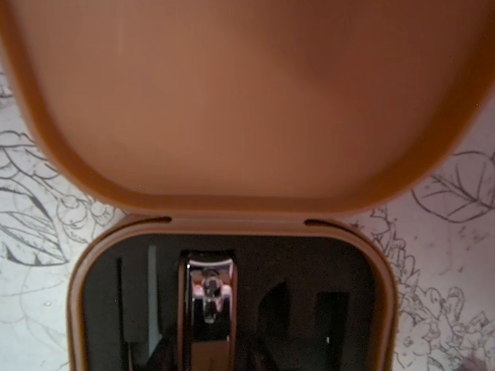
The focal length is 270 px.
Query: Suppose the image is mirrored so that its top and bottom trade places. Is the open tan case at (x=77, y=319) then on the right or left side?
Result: Left.
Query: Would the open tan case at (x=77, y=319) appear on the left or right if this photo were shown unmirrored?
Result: Left.
